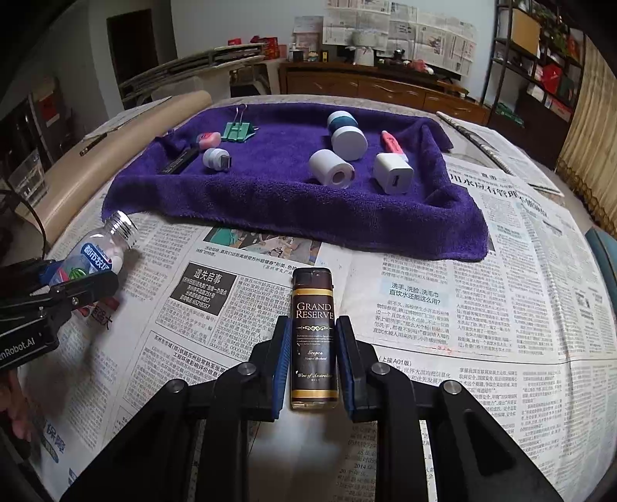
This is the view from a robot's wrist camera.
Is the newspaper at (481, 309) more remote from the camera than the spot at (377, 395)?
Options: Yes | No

Yes

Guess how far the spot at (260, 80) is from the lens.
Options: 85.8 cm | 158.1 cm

158.1 cm

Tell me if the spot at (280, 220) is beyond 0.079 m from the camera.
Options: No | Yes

Yes

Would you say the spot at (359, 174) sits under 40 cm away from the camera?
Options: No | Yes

Yes

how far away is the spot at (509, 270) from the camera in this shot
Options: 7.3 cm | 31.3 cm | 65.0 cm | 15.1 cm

15.1 cm

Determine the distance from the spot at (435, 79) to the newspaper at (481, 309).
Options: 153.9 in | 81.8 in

81.8 in

